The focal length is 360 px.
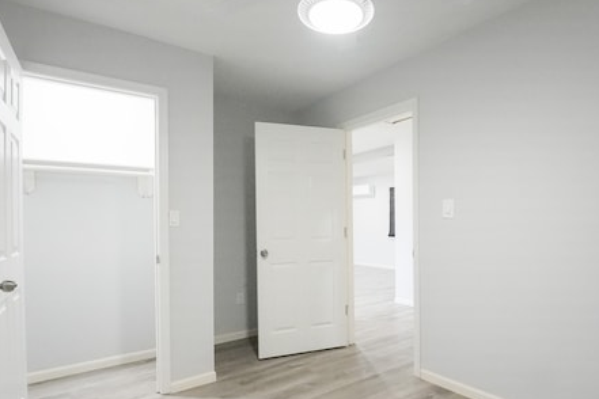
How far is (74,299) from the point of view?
2.93 meters

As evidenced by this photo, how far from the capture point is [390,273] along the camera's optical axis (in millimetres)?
8071

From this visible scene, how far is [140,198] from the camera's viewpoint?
10.6 feet

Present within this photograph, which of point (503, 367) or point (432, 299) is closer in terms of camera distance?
point (503, 367)

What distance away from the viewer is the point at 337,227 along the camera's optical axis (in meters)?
3.38

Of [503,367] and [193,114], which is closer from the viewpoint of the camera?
[503,367]

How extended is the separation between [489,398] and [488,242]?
1.00m

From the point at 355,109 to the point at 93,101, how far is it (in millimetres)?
2299

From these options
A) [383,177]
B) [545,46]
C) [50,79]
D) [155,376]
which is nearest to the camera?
[545,46]

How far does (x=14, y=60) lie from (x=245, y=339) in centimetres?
285

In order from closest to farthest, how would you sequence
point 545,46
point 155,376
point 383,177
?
1. point 545,46
2. point 155,376
3. point 383,177

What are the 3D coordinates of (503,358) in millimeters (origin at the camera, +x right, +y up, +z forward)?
(1275, -995, 2066)

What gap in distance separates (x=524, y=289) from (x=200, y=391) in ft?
7.36

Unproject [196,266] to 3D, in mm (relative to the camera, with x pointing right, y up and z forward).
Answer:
(-735, -497, 2676)

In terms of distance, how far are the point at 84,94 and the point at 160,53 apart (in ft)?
3.67

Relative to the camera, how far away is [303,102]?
396 cm

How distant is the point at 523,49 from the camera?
2.08 metres

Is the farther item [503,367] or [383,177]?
[383,177]

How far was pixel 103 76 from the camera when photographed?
8.13 feet

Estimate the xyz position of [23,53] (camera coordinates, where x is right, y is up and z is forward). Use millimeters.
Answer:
(-1546, 816, 2283)

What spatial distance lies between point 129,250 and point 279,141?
1568 mm

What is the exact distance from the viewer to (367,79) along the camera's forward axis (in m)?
3.22

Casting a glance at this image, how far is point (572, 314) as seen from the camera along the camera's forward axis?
1767 mm
